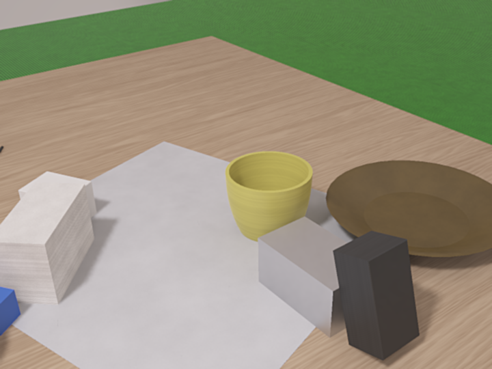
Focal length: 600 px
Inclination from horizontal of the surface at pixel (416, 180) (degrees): 27
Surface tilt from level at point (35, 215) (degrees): 0
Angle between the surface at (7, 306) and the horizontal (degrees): 90
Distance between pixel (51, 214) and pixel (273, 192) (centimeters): 19.3
